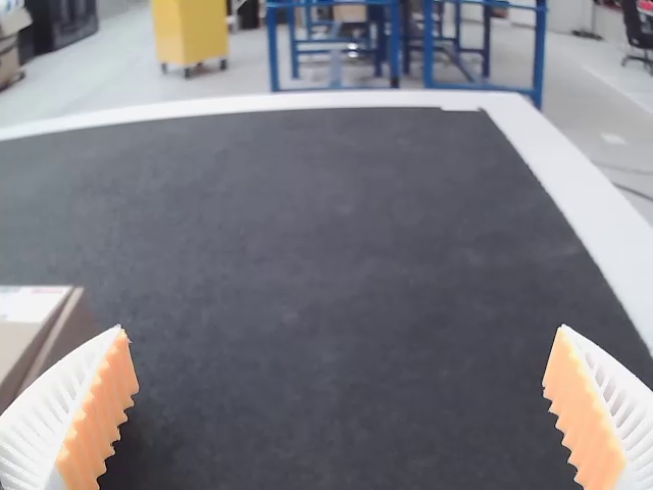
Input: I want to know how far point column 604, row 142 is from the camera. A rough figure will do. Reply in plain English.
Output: The depth of point column 604, row 142 is 290cm.
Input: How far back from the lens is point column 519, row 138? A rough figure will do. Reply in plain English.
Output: From the viewpoint of this photo, point column 519, row 138 is 81cm away.
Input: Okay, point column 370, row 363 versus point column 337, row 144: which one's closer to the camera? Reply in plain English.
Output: Of point column 370, row 363 and point column 337, row 144, the lower depth value goes to point column 370, row 363.
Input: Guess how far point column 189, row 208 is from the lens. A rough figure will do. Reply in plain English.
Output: The image puts point column 189, row 208 at a depth of 62cm.
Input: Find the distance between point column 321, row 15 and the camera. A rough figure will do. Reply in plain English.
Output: The distance from the camera to point column 321, row 15 comes out to 466cm.
